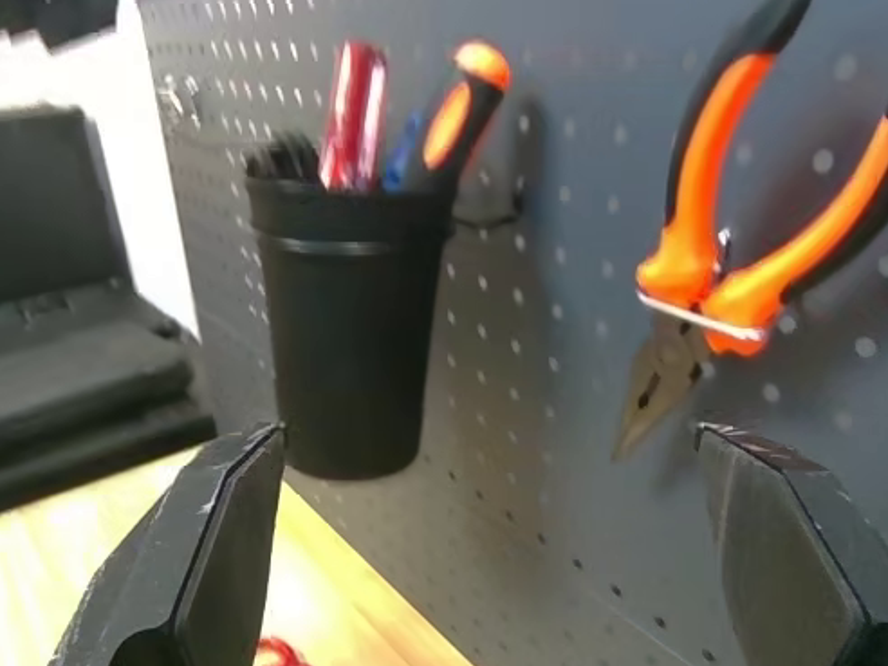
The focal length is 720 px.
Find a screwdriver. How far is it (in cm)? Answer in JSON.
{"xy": [462, 109], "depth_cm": 26.3}
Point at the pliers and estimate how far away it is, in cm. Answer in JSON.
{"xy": [710, 313], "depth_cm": 21.2}
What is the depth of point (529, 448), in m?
0.353
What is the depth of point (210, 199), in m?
0.601
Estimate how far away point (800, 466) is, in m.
0.102
